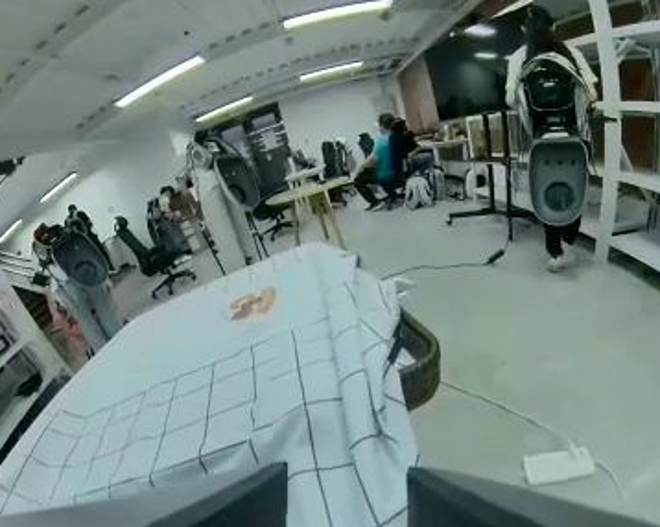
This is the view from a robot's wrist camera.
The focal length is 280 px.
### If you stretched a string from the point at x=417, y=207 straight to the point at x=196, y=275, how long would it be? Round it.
About 10 feet, straight-line.

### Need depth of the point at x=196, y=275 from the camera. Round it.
Estimated at 12 feet.

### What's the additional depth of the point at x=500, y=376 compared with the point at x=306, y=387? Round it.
Estimated 2 feet.

